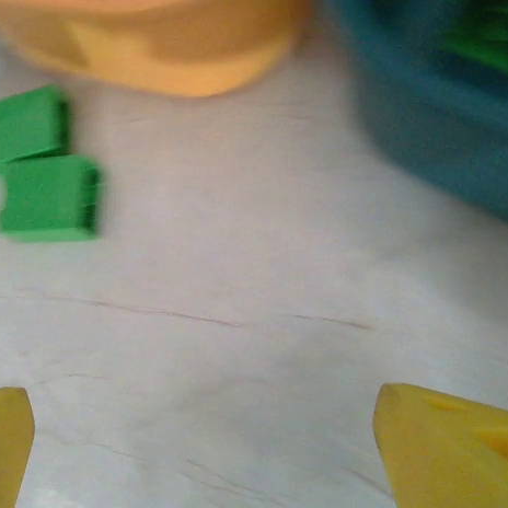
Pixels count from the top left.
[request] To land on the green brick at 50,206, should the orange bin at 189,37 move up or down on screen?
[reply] down
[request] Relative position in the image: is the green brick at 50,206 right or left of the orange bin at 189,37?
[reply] left
